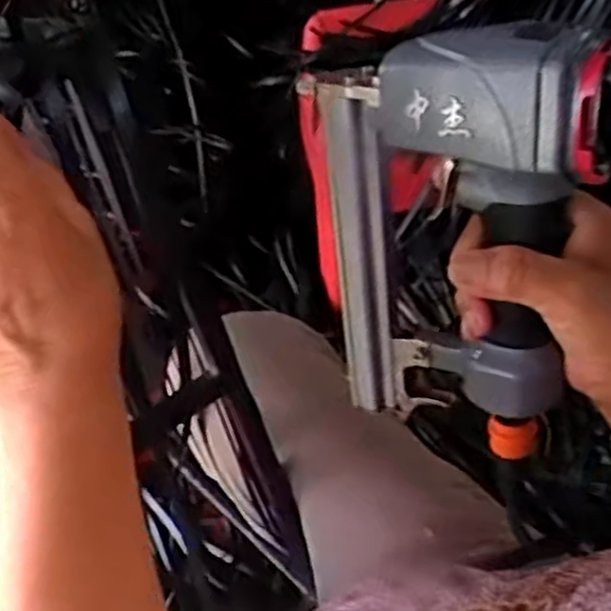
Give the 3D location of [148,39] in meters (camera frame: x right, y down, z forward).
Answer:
(-0.321, -0.543, 1.547)

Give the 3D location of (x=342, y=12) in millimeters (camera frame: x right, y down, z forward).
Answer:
(53, -416, 1080)

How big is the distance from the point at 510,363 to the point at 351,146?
14.4cm

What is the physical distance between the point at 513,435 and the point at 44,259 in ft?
0.895

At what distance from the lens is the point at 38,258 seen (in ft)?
1.051

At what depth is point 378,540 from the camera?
55.0 centimetres

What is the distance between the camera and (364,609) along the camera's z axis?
0.473 meters

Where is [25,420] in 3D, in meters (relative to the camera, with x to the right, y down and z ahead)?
(-0.122, 0.050, 0.326)

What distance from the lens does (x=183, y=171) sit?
1.319 m

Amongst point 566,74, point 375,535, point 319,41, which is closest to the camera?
point 566,74

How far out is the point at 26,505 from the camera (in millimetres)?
320

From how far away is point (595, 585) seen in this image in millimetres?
350

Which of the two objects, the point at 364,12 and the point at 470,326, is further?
the point at 364,12

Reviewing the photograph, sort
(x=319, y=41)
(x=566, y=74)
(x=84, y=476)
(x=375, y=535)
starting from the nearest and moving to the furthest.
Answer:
(x=566, y=74), (x=84, y=476), (x=375, y=535), (x=319, y=41)

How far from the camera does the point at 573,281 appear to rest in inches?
14.07

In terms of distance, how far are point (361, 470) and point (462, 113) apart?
12.71 inches

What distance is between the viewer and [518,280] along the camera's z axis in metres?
0.353

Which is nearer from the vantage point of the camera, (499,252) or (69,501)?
(69,501)

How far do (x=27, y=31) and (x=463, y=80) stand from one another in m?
0.221

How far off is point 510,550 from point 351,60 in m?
0.757

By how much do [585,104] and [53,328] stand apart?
242mm

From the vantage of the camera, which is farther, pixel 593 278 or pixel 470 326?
pixel 470 326

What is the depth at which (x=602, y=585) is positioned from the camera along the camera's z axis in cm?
34.8
